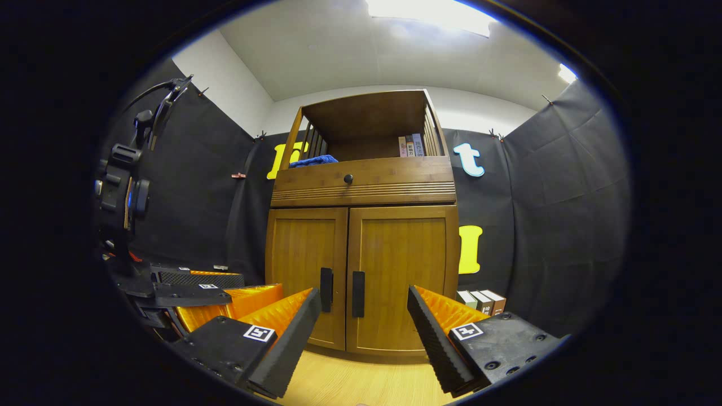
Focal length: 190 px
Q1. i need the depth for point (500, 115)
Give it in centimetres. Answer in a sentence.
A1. Point (500, 115) appears at a camera distance of 123.3 centimetres.

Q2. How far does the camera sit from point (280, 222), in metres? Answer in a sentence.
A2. Seen from the camera, point (280, 222) lies at a depth of 0.514 metres.

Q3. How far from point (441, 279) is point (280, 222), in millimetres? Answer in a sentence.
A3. Point (280, 222) and point (441, 279) are 487 millimetres apart.

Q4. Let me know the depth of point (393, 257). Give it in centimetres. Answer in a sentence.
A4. Relative to the camera, point (393, 257) sits at a depth of 41.4 centimetres.

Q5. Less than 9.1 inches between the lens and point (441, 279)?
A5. nope

